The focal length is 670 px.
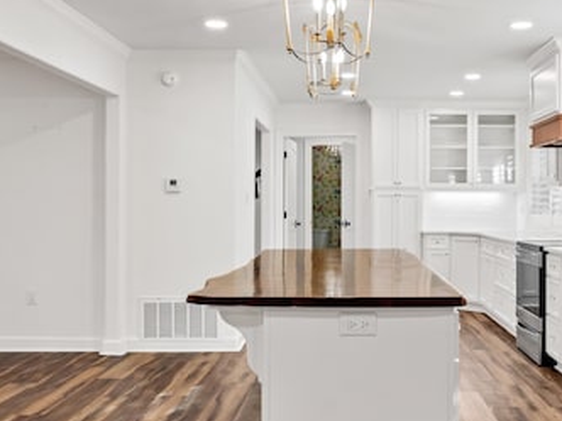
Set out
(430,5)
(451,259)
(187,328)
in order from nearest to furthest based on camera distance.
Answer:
(430,5) → (187,328) → (451,259)

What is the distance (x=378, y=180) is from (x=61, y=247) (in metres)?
3.84

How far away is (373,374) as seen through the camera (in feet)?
7.32

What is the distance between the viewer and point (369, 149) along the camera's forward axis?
8.42 m

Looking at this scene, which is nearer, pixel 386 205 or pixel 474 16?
pixel 474 16

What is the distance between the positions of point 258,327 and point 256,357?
0.11 m

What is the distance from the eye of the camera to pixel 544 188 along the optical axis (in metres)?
7.32

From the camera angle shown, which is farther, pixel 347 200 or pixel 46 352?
pixel 347 200

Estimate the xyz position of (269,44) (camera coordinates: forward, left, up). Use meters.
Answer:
(5.39, 0.08, 1.33)

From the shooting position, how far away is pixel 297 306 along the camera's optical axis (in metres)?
2.22

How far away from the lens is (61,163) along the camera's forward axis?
5.70m

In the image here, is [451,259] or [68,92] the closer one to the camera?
[68,92]

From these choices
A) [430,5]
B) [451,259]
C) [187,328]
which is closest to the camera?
[430,5]

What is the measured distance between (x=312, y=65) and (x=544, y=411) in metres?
2.43

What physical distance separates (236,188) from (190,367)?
1.49 metres

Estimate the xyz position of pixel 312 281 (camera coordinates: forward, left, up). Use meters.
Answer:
(2.63, -0.13, -0.28)

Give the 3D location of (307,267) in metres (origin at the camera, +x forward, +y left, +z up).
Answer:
(3.20, -0.13, -0.27)

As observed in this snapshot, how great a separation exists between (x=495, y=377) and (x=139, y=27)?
11.7 ft

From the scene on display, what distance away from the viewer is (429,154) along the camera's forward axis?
799cm

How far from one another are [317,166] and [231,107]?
3.29m

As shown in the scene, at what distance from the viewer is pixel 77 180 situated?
568 centimetres

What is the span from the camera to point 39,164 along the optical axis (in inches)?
225

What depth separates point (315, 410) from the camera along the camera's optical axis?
2.25 m
